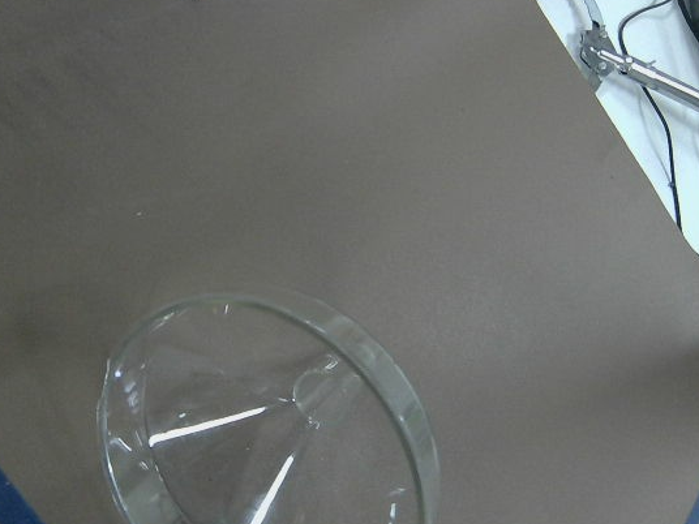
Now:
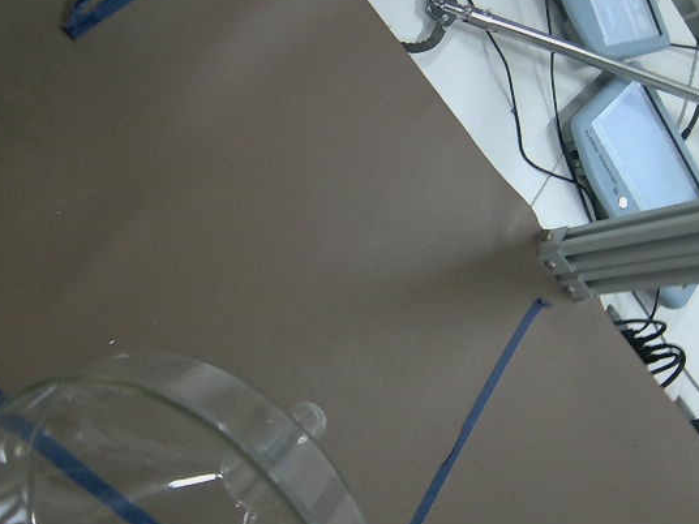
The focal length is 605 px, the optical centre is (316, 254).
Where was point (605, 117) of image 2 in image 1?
out of view
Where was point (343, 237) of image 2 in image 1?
[505, 305]
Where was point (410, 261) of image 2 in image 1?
[585, 349]
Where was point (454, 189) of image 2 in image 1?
[639, 261]
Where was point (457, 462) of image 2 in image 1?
out of view
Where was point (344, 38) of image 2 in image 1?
[518, 54]
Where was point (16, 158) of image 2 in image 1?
[95, 134]
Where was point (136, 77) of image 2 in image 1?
[265, 57]
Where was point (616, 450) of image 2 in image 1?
out of view
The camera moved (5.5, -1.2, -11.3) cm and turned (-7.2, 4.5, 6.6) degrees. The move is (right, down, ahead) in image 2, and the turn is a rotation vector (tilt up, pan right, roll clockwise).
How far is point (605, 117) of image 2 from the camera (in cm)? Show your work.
In image 1: out of view, so can't triangulate
Estimated depth ≈ 77.7 cm
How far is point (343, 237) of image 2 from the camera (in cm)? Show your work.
In image 1: (505, 305)
Lens distortion: small
With the camera's turn undone = (505, 305) rotated by (7.2, -4.5, -6.6) degrees = (454, 210)
Shift in x = 454 - 343 = 111 px
Pixels from centre = 454 - 316 = 138 px
Depth = (focal length × move right - pixels from centre × move ahead) / shift = (605 × 5.5 - 138 × (-11.3)) / 111 = (3327.5 - (-1559.4)) / 111 = 4886.9 / 111 = 44.0 cm
